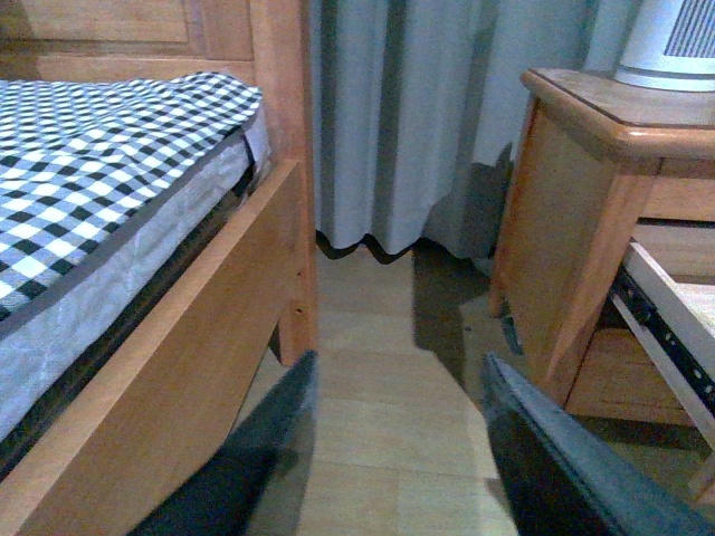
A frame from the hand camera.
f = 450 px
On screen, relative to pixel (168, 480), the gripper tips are higher.
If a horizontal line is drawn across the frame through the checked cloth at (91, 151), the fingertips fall below it.
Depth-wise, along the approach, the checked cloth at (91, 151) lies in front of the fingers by 222 mm.
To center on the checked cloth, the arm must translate left.
